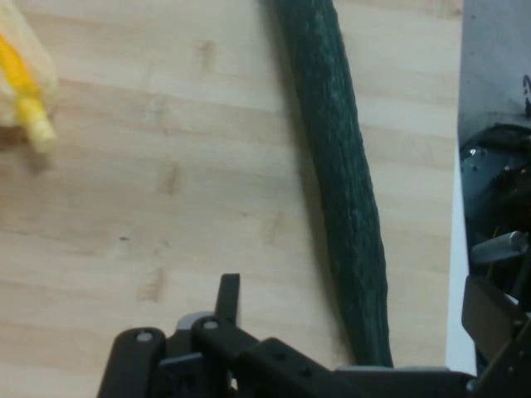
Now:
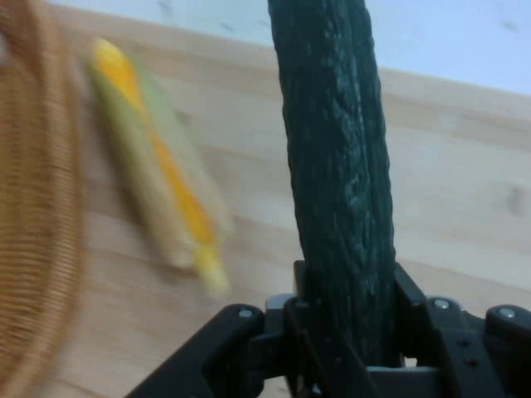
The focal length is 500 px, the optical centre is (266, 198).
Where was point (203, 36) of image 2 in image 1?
out of view
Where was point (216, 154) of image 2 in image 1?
[31, 19]
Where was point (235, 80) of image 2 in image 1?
out of view
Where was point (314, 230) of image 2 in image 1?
moved
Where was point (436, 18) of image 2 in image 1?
out of view
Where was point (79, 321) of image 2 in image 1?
out of view
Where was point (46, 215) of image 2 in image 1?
out of view
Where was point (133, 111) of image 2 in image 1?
out of view
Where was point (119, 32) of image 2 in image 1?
out of view
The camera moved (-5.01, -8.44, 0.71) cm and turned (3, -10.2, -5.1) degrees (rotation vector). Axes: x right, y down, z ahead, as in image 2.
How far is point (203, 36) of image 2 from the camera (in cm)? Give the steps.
Match in image 1: out of view, so can't triangulate
Depth by eye ≈ 40.7 cm
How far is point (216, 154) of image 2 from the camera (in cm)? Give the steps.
Match in image 1: (31, 19)
Lens distortion: small
Without the rotation = (31, 19) rotated by (-3, 10.2, 5.1) degrees = (149, 43)
Disparity in y = 43 − 154 = -111 px
Pixels from centre = 43 − 198 = -155 px
Depth = (focal length × move down − pixels from centre × move ahead) / disparity = (500 × (-8.44) − (-155) × 0.71) / (-111) = (-4220 − (-110.05)) / (-111) = -4109.95 / (-111) = 37.0 cm
